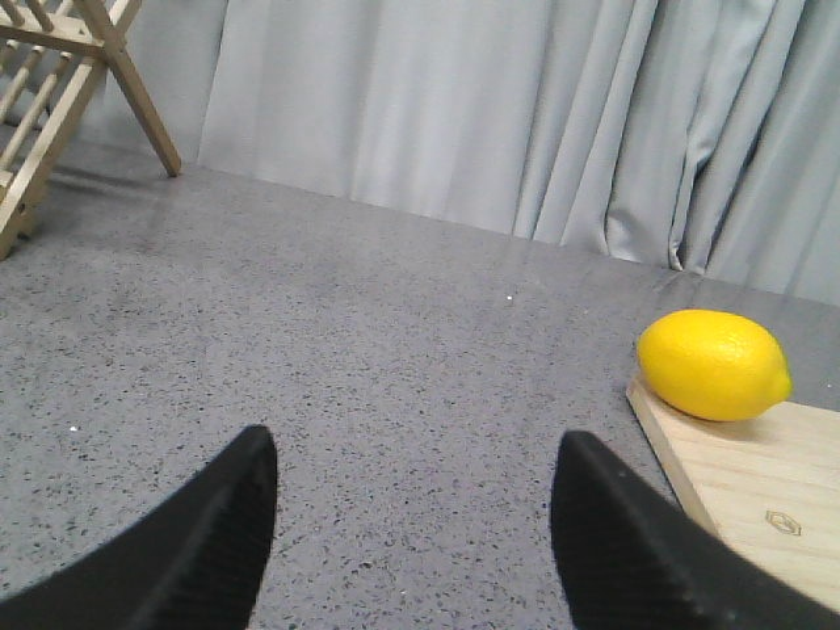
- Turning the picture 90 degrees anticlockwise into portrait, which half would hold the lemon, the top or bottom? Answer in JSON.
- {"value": "top"}
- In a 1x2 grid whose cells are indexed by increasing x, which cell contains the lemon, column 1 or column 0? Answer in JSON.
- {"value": "column 1"}
